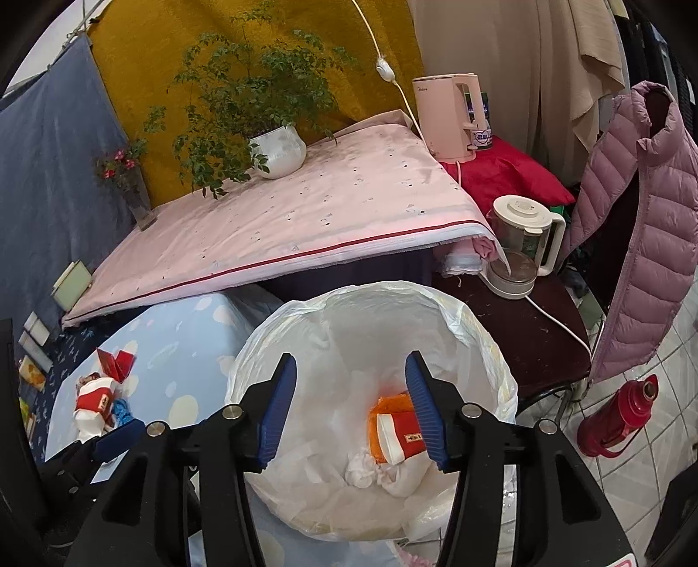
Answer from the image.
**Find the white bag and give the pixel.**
(x=480, y=332)

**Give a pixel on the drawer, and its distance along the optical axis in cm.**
not in frame

